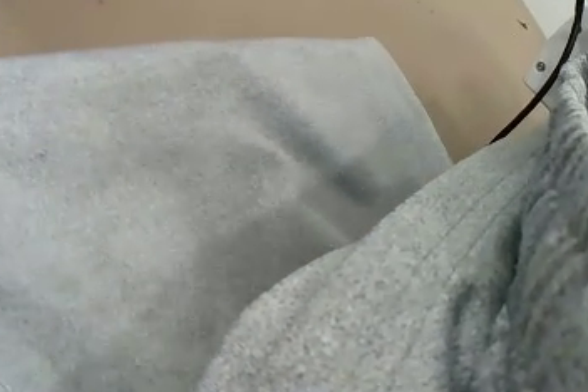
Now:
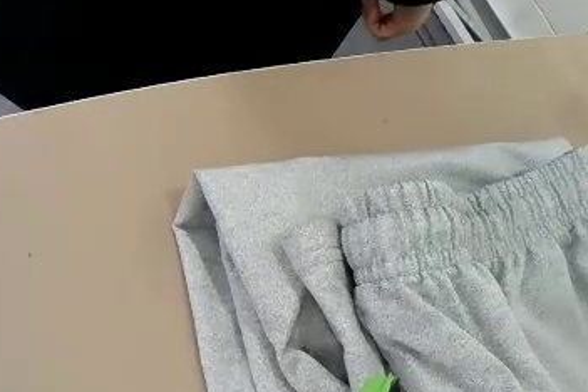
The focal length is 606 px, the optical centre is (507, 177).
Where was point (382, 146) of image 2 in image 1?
[91, 39]
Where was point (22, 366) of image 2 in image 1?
out of view
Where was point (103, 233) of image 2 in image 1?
out of view
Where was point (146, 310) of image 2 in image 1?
out of view
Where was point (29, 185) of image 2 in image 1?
out of view
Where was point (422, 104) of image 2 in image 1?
out of view
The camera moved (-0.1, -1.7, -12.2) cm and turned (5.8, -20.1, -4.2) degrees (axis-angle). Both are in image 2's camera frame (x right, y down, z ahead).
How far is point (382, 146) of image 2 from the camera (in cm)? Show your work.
In image 1: (91, 39)
Lens distortion: too large to triangulate
Depth ≈ 32.8 cm
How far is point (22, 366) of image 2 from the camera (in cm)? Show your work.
In image 1: out of view, so can't triangulate
Depth ≈ 15.5 cm
